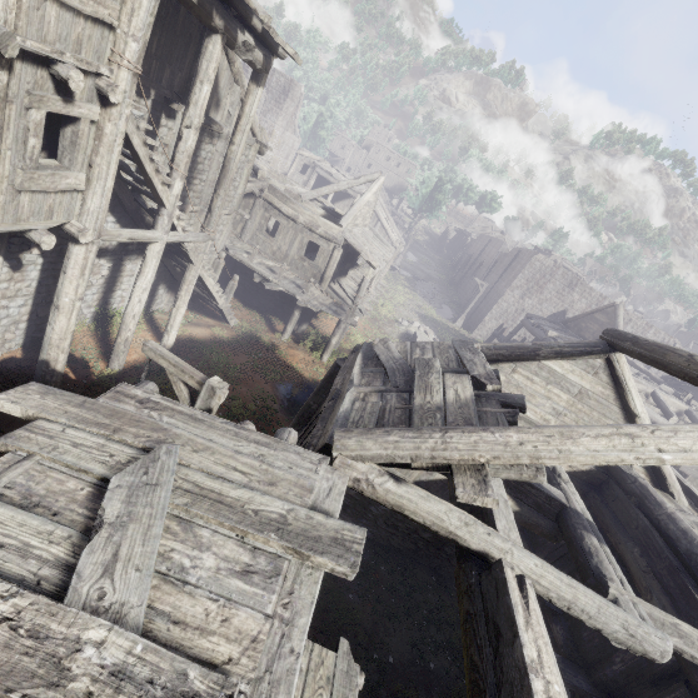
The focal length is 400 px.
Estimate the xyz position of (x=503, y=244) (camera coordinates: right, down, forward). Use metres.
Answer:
(18.02, -12.12, 48.47)

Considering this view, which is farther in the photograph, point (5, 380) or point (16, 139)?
point (5, 380)

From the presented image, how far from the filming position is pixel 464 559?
5142 mm

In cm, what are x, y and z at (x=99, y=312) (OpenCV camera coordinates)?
(-835, -121, 1311)

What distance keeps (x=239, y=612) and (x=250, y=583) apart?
0.23 m

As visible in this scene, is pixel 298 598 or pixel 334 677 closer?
pixel 298 598

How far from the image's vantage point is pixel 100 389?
11.3 m

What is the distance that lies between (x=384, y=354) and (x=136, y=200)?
921 cm

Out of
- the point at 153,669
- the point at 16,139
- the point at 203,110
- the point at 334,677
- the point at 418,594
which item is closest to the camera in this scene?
the point at 153,669

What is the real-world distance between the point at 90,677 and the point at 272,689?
3.50 feet

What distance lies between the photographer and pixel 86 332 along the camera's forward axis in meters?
12.9

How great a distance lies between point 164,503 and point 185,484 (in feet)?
0.95

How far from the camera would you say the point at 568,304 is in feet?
123

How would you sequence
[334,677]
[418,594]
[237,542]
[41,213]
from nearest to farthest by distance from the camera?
[237,542], [334,677], [41,213], [418,594]

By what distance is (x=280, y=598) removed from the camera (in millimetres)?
2966

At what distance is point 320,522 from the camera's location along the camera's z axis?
11.7ft

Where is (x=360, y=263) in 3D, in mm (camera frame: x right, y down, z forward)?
(1112, -8481, 40674)

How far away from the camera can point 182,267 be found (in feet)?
49.0

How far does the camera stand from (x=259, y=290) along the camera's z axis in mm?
21645

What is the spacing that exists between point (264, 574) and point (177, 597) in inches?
25.8

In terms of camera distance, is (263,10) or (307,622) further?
(263,10)

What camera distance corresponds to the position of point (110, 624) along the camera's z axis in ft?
7.39

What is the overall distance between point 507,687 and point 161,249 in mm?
11392
